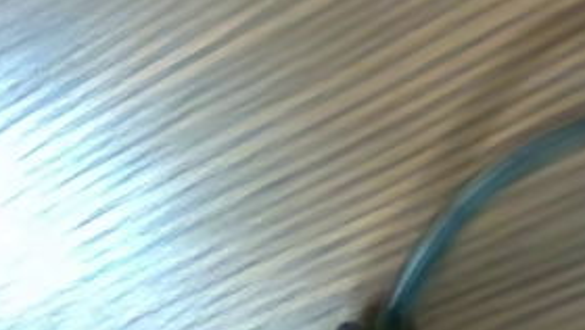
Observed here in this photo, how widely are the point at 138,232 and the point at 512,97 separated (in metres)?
0.056

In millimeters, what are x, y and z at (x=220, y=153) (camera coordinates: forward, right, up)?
(97, -10, 2)

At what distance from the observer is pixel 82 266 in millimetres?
106

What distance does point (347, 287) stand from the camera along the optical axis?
97mm

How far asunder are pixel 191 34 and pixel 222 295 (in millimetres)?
38

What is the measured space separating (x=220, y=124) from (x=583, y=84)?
0.049 m

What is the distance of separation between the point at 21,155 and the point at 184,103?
26 millimetres

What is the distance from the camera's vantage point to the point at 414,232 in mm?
93

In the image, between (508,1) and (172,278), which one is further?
(172,278)

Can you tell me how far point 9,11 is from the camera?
9.9 centimetres

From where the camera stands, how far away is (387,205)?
93 mm

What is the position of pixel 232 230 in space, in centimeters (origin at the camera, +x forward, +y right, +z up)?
(9.9, -0.8, -0.9)

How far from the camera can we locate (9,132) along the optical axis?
10.3cm

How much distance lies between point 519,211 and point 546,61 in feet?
0.067

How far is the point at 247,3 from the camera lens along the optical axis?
91 millimetres

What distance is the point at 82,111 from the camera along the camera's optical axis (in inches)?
3.92

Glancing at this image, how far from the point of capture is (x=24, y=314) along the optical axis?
0.363 feet

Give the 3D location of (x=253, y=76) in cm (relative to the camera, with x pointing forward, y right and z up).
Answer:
(9.3, -0.5, 1.2)

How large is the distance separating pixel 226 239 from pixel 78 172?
23 mm

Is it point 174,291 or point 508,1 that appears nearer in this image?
point 508,1
